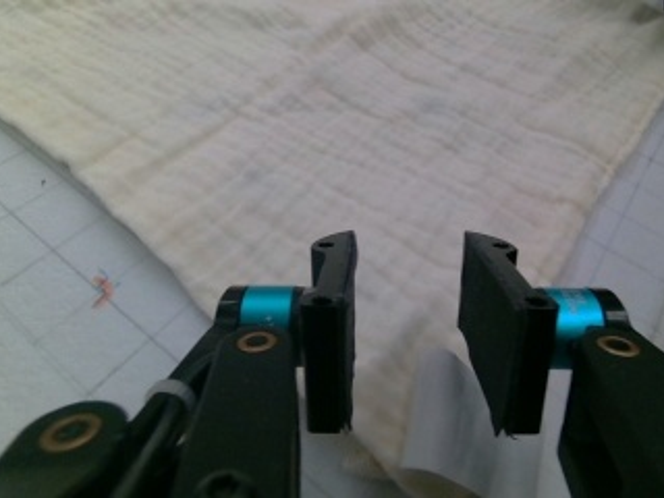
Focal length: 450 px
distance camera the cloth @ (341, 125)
Close to 18.9 cm.
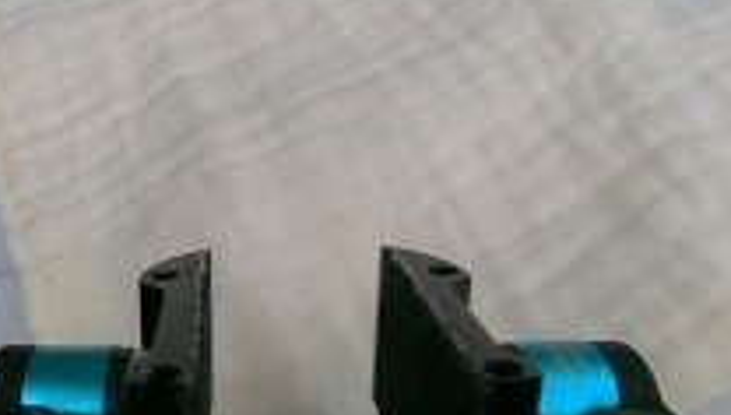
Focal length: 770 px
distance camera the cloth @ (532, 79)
Close to 16.8 cm.
